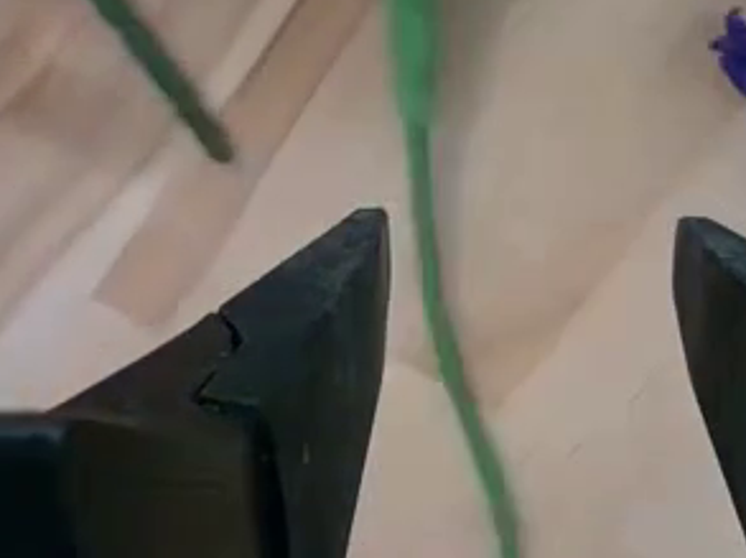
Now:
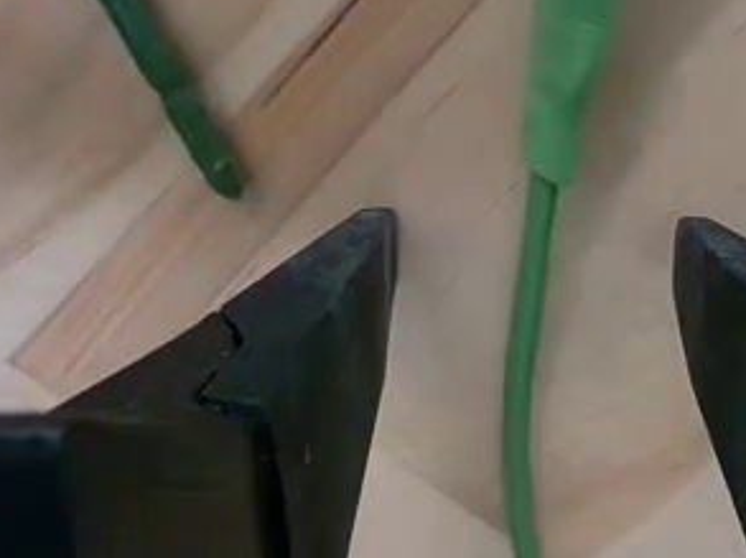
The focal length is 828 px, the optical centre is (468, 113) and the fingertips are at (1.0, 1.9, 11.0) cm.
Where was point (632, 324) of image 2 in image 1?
[503, 220]
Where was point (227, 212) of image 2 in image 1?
[223, 173]
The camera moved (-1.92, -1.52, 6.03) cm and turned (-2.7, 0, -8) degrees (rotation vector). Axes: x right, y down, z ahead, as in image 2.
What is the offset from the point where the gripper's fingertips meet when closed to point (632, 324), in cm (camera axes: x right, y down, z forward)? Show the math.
Match in image 1: (503, 220)
Lens distortion: small
Without the rotation = (503, 220) rotated by (2.7, 0, 8) degrees = (490, 184)
Disparity in x = 490 - 632 = -142 px
Pixels from centre = 490 - 468 = 22 px
Depth = (focal length * move right - pixels from centre * move ahead) / disparity = (828 * (-1.92) - 22 * 6.03) / (-142) = (-1589.76 - 132.66) / (-142) = -1722.42 / (-142) = 12.1 cm
Right of the camera = (x - centre x) * depth / focal length = (632 - 468) * 12.1 / 828 = 2.4 cm
Down from the camera = (y - centre y) * depth / focal length = (324 - 113) * 12.1 / 828 = 3.1 cm
Offset = (right, down, depth) - fingertips = (2.4, 3.1, 12.1) - (1.0, 1.9, 11.0) = (1.4, 1.2, 1.1) cm
Is that point where the fingertips would close? maybe
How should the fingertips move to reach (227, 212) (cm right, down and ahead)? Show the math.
Match in image 1: (223, 173)
Lens distortion: small
Without the rotation = (223, 173) rotated by (2.7, 0, 8) degrees = (220, 99)
Disparity in y = 99 - 212 = -113 px
Pixels from centre = 99 - 113 = -14 px
Depth = (focal length * move down - pixels from centre * move ahead) / disparity = (828 * (-1.52) - (-14) * 6.03) / (-113) = (-1258.56 - (-84.42)) / (-113) = -1174.14 / (-113) = 10.4 cm
Right of the camera = (x - centre x) * depth / focal length = (227 - 468) * 10.4 / 828 = -3.0 cm
Down from the camera = (y - centre y) * depth / focal length = (212 - 113) * 10.4 / 828 = 1.2 cm
Offset = (right, down, depth) - fingertips = (-3.0, 1.2, 10.4) - (1.0, 1.9, 11.0) = (-4.0, -0.7, -0.6) cm
Is that point where the fingertips would close? maybe
